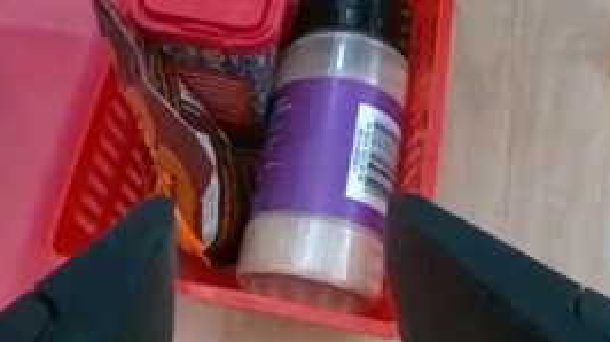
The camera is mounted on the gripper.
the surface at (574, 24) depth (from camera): 0.317 m
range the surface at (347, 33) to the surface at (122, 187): 0.096 m
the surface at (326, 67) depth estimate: 0.255 m
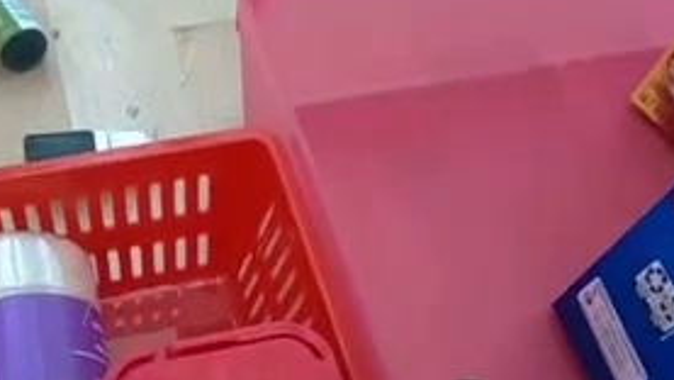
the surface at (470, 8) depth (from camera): 0.303 m
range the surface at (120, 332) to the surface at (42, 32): 0.122 m
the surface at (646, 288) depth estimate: 0.229 m
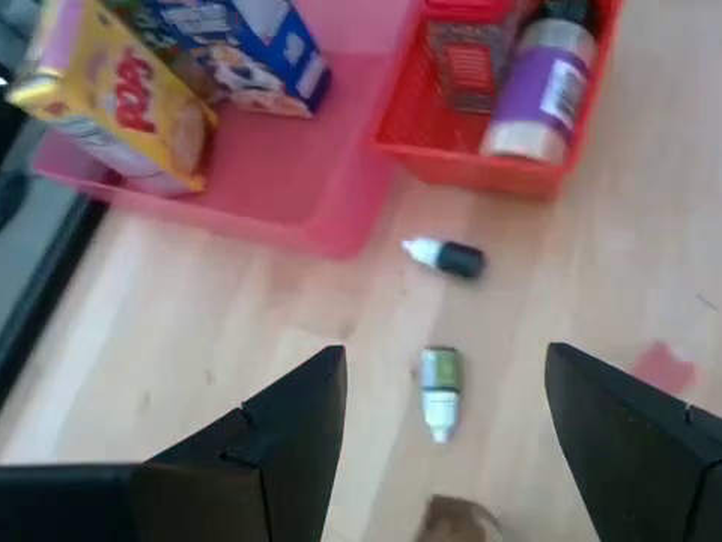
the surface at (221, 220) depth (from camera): 0.302 m
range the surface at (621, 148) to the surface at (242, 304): 0.260 m
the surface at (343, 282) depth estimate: 0.315 m
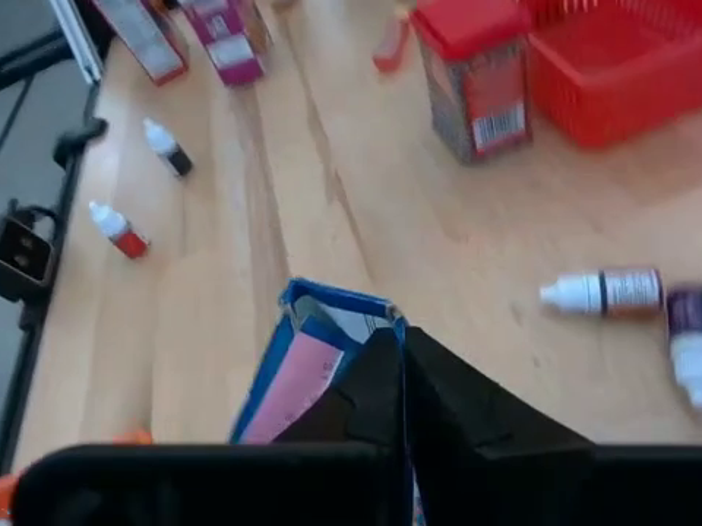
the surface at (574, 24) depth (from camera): 0.341 m
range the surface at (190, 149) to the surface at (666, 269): 0.357 m
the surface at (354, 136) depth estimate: 0.348 m
